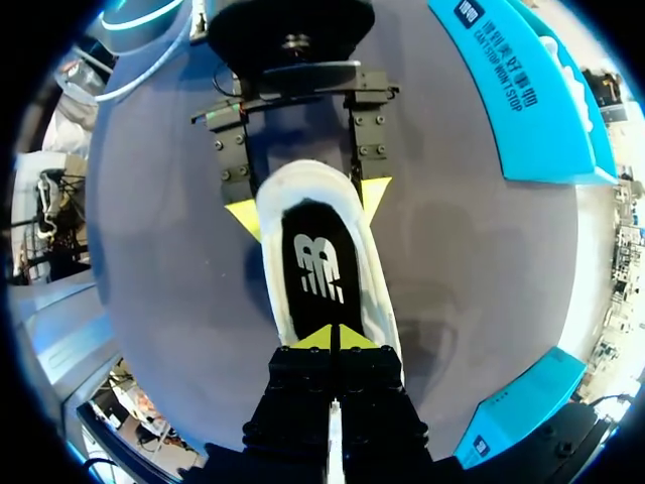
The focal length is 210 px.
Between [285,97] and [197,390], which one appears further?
[197,390]

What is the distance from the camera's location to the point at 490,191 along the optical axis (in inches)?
7.99

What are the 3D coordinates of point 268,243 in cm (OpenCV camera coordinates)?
(-3.5, -0.2, 10.5)

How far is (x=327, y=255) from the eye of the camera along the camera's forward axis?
0.152m

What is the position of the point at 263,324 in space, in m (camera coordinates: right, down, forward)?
(-0.076, 0.079, 0.200)

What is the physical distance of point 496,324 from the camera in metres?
0.231

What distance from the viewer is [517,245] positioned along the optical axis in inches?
8.56

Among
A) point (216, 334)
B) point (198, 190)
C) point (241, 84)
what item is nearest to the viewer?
point (241, 84)

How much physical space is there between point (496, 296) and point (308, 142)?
0.298 meters

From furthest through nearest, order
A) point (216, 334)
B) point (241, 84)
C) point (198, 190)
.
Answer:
point (216, 334), point (198, 190), point (241, 84)

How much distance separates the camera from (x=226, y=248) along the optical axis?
187 millimetres

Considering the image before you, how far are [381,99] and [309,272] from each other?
0.420ft

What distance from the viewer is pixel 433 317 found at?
0.217 meters

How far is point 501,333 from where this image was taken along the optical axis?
0.236 m

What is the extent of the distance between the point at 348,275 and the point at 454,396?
0.305m

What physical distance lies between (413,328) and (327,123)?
0.768 feet

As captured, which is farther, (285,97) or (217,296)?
(217,296)

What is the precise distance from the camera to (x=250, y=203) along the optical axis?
0.120 m

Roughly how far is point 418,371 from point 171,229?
1.118ft

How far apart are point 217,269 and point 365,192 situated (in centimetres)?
16.0

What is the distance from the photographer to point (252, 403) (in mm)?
214

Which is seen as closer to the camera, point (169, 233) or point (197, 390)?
point (169, 233)

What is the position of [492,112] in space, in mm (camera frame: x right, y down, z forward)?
(205, -179, 179)
